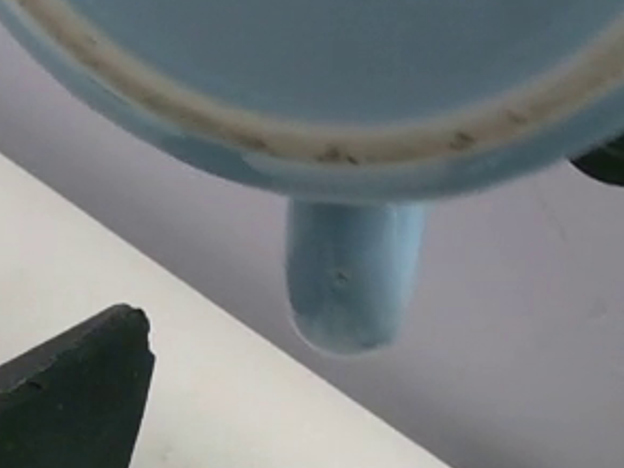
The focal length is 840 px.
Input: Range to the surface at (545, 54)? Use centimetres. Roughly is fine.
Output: 8 cm
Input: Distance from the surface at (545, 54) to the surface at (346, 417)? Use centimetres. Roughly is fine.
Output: 56 cm
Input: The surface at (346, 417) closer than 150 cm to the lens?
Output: Yes
